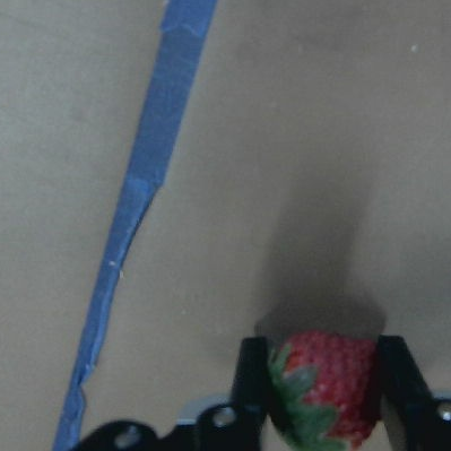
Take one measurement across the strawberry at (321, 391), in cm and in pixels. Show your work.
Physical span ≈ 2.7 cm
Edges: (275, 391), (379, 391)
Span in the image = 379 − 275 = 104 px
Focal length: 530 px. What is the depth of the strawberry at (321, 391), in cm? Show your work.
Depth = focal length × physical span ÷ span in the image = 530 × 2.7 ÷ 104 = 13.8 cm
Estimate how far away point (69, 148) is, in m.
0.135
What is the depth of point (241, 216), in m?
0.143
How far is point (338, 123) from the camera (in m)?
0.134
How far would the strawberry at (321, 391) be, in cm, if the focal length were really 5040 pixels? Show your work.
Depth = focal length × physical span ÷ span in the image = 5040 × 2.7 ÷ 104 = 130.8 cm
